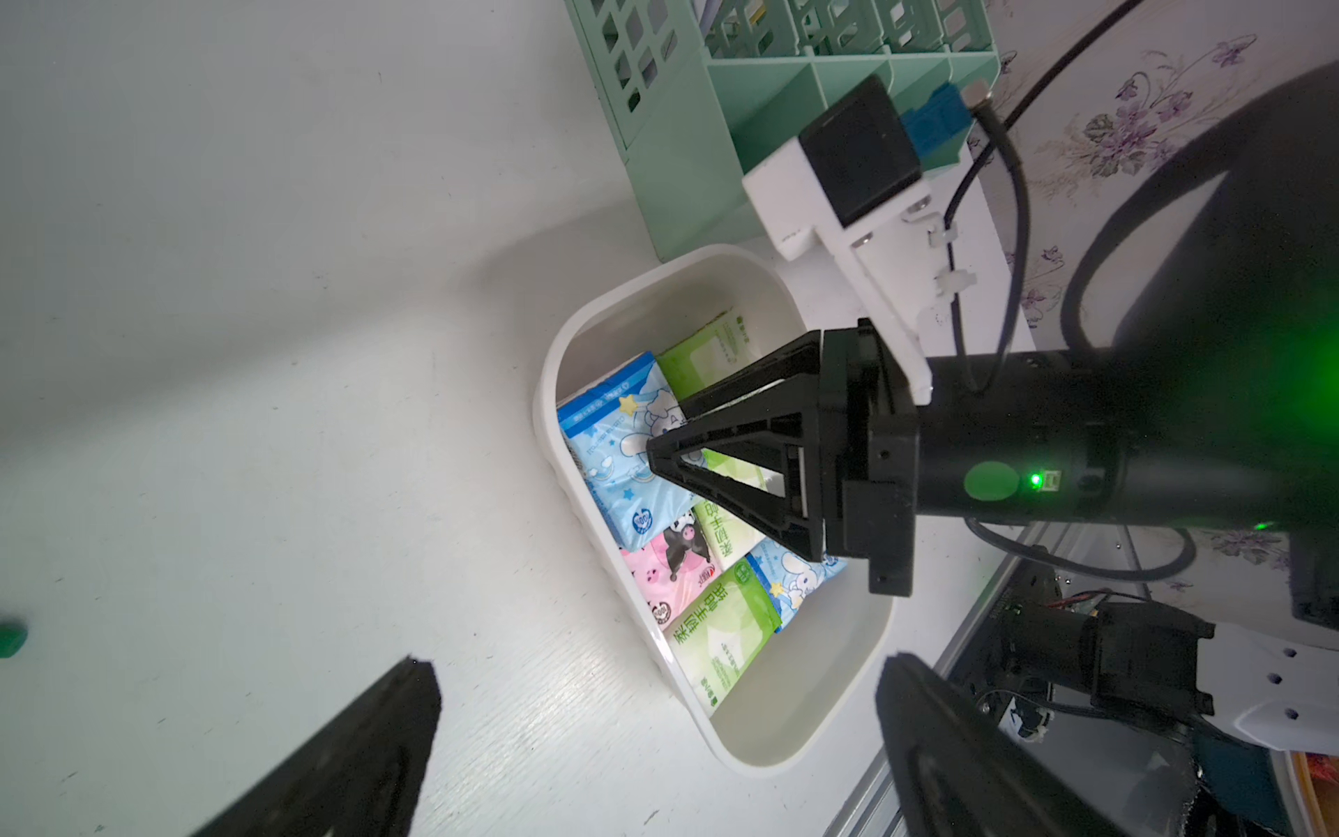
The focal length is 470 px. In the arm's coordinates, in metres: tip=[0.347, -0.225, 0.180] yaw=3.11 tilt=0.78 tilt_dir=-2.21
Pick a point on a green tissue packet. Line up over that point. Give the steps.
Green tissue packet: at (718, 635)
Spot straight below the gripper: (498, 561)
Error right in the picture ≈ 0.113 m
Error up in the picture ≈ -0.041 m
Picture right, in the arm's axes = (cos(yaw), sin(yaw)) = (cos(3.11), sin(3.11)) = (-1.000, 0.032)
Picture up, in the arm's axes = (-sin(yaw), cos(yaw)) = (-0.032, -1.000)
Move = error right × picture right + error up × picture up = 0.113 × (-1.000, 0.032) + (-0.041) × (-0.032, -1.000) = (-0.112, 0.045) m
Target = tip + move = (0.347, -0.225) + (-0.112, 0.045) = (0.235, -0.180) m
Length of the move = √((-0.112)² + 0.045²) = 0.121 m
Already lined up (within 0.02 m)? 0.121 ≥ 0.02, so no
